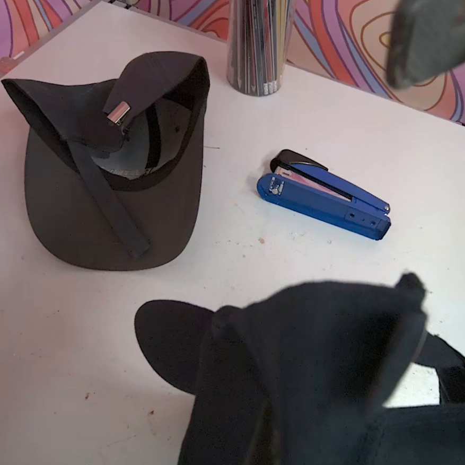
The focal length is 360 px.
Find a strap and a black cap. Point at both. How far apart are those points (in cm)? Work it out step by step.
Strap: pixel (115, 214), depth ≈ 34.7 cm
Black cap: pixel (133, 167), depth ≈ 40.9 cm
Offset across the image ≈ 5.2 cm
Depth offset = 40.9 - 34.7 = 6.2 cm
Straight-line distance = sqrt(offset across the image^2 + depth offset^2) = sqrt(5.2^2 + 6.2^2) = 8.1 cm
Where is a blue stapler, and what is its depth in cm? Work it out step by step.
Pixel: (299, 185)
Opposite edges: (270, 172), (390, 225)
Apparent size = sqrt((390 - 270)^2 + (225 - 172)^2) = 131 px
Actual size ≈ 14.5 cm
Depth = focal length * actual size / apparent size = 360 * 14.5 / 131 = 39.8 cm
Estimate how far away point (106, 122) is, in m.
0.395
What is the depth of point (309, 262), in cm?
38.2
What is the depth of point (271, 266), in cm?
37.3
